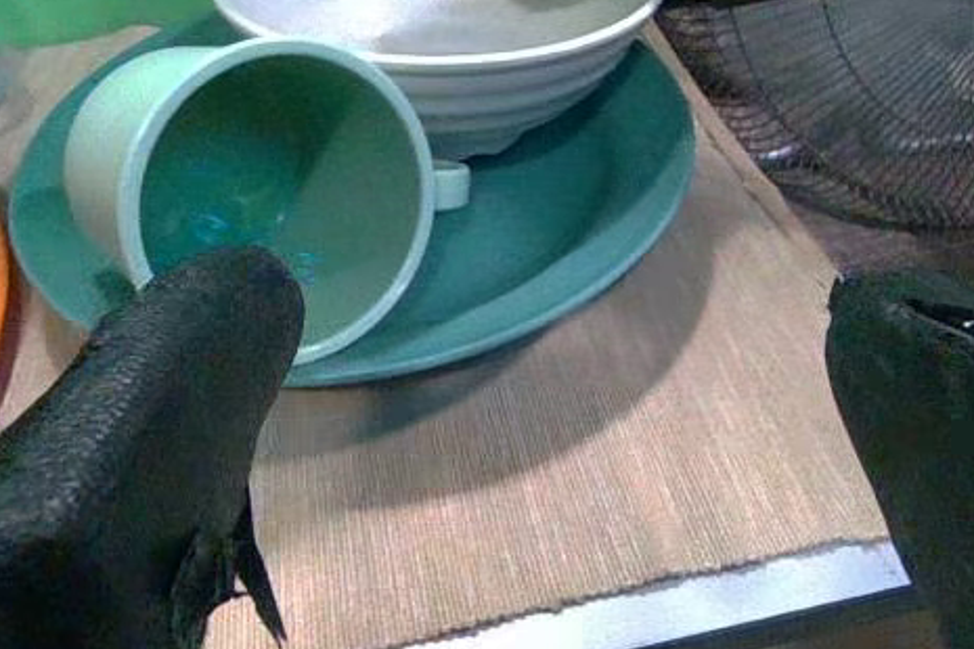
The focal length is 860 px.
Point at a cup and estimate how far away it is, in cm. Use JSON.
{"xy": [279, 145], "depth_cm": 26.9}
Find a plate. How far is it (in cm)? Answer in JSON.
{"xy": [577, 199], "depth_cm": 30.4}
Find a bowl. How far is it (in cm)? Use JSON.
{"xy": [493, 36], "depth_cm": 35.6}
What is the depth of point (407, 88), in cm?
26.9
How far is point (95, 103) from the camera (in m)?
0.23
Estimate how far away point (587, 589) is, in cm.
21.1
